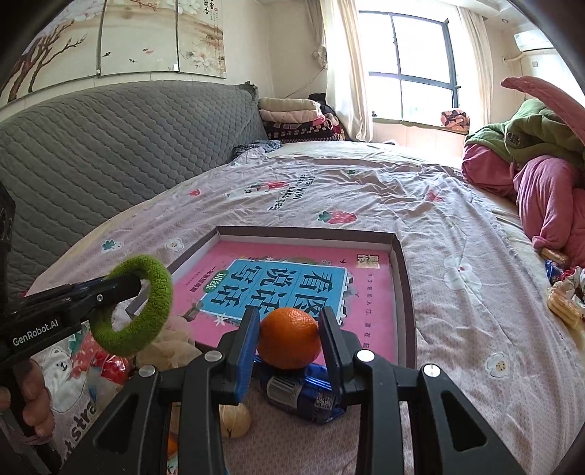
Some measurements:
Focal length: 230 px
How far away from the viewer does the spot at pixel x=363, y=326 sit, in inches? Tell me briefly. Measured from the camera, the spot at pixel x=363, y=326 is 8.0in away.
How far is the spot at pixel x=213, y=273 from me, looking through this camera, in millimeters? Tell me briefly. Relative to the camera, the spot at pixel x=213, y=273 sits at a depth of 312mm.
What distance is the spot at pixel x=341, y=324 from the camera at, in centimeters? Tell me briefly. The camera sees the spot at pixel x=341, y=324 at a depth of 21.1cm.
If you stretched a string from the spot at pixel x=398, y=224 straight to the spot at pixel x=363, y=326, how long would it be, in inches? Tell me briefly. Between the spot at pixel x=398, y=224 and the spot at pixel x=363, y=326, the distance is 10.2in.
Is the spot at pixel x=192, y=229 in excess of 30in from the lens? No
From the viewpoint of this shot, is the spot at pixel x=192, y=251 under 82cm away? Yes
